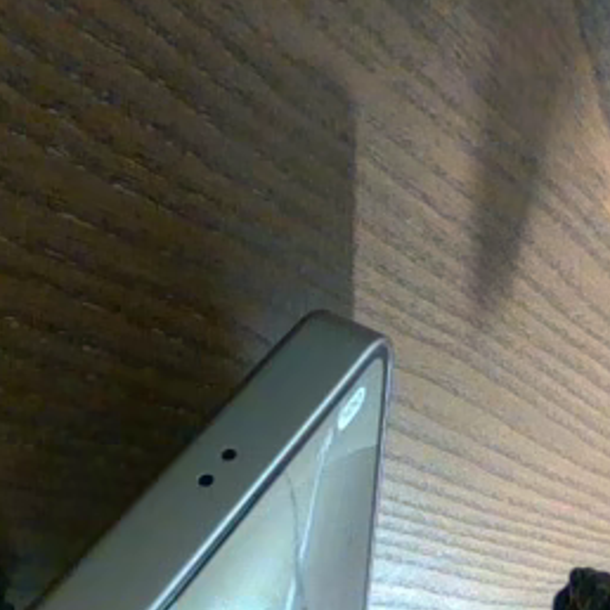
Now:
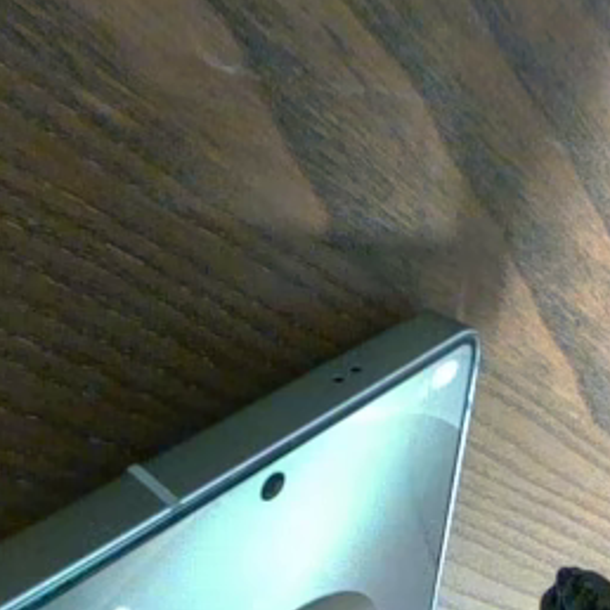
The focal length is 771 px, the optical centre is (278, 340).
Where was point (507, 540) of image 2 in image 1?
[539, 387]
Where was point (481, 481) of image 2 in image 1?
[517, 313]
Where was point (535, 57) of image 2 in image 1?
out of view
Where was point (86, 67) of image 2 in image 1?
out of view
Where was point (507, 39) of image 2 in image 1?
out of view
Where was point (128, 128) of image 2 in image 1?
out of view
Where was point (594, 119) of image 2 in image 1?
out of view
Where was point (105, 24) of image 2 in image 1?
out of view
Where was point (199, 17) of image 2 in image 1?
out of view
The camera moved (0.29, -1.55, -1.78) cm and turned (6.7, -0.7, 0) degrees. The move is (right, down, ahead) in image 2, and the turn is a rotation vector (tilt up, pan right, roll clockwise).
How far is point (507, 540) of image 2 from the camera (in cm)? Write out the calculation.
Same point in image 1: (539, 387)
Lens distortion: small
Without the rotation = (539, 387) rotated by (-6.7, 0.7, 0) degrees = (553, 479)
Shift in y = 479 - 540 = -61 px
Pixels from centre = 479 - 340 = 139 px
Depth = (focal length * move down - pixels from centre * move ahead) / shift = (771 * (-1.55) - 139 * (-1.78)) / (-61) = (-1195.05 - (-247.42)) / (-61) = -947.63 / (-61) = 15.5 cm
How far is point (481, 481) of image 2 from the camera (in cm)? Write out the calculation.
Same point in image 1: (517, 313)
Lens distortion: small
Without the rotation = (517, 313) rotated by (-6.7, 0.7, 0) degrees = (528, 403)
Shift in y = 403 - 481 = -78 px
Pixels from centre = 403 - 340 = 63 px
Depth = (focal length * move down - pixels from centre * move ahead) / shift = (771 * (-1.55) - 63 * (-1.78)) / (-78) = (-1195.05 - (-112.14)) / (-78) = -1082.91 / (-78) = 13.9 cm
